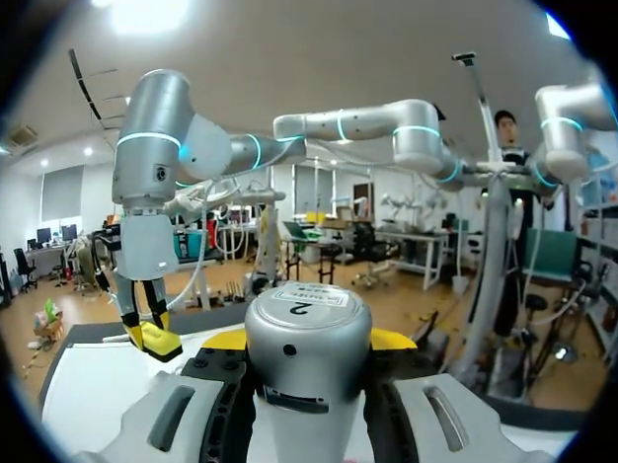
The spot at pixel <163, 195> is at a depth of 0.21 m.
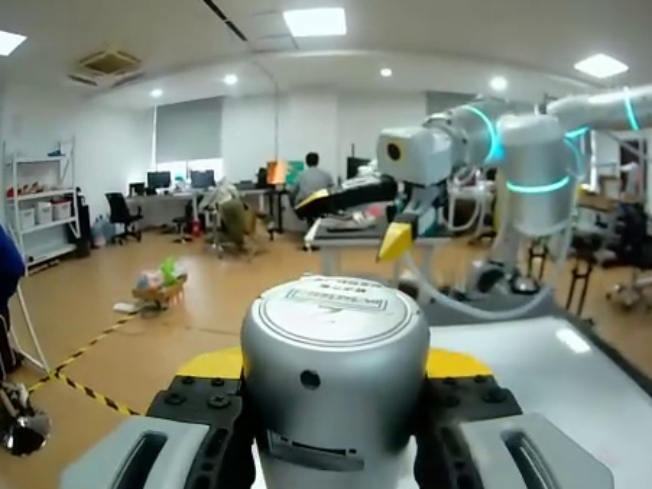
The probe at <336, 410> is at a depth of 0.07 m.
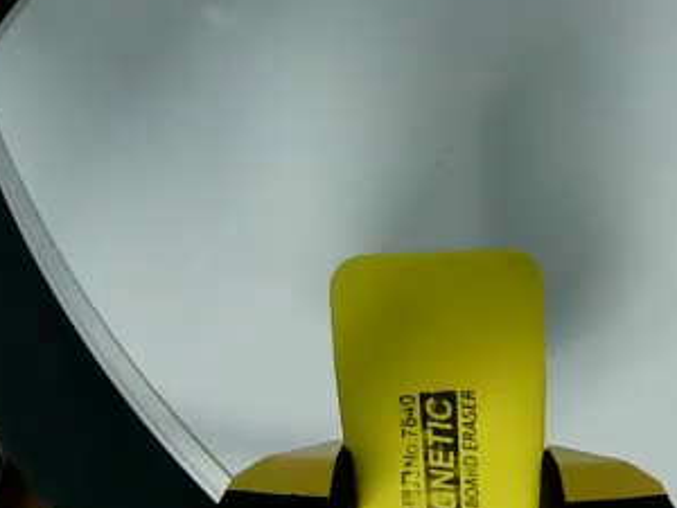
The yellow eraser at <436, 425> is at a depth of 0.09 m.
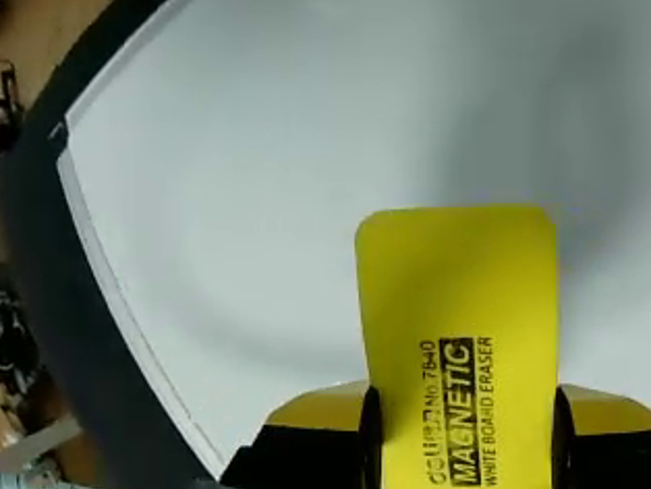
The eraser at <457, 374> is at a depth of 0.09 m.
